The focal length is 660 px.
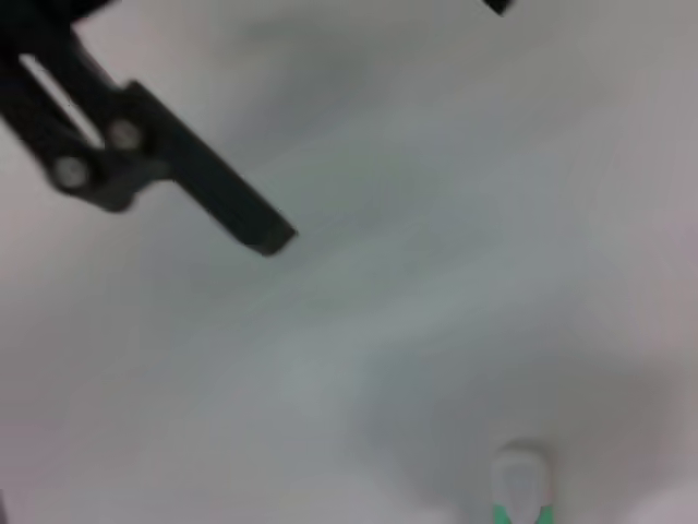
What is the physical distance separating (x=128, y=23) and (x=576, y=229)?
6.80 inches

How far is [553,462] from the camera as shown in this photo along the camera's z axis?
19.5 centimetres

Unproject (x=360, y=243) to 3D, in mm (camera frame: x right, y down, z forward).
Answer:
(1, -6, 215)

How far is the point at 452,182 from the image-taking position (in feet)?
0.69

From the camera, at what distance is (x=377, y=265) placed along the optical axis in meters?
0.21

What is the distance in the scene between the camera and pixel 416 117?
0.710 ft

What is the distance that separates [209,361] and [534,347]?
105 millimetres

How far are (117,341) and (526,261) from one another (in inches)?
5.48

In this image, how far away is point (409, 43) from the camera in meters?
0.22

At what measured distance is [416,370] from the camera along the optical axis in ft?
0.68

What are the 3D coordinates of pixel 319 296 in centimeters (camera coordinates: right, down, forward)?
(-1.2, 1.1, 21.6)

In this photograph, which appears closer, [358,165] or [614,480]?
[614,480]

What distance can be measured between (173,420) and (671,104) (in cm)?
18.6

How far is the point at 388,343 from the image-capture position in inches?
8.24

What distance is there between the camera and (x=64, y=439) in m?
0.23

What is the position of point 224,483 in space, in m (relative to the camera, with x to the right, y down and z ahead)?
(-0.043, 0.071, 0.214)

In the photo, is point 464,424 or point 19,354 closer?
point 464,424

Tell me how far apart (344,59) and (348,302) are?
0.08 meters

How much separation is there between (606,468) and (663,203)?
0.08 m

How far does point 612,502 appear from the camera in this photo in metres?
0.19
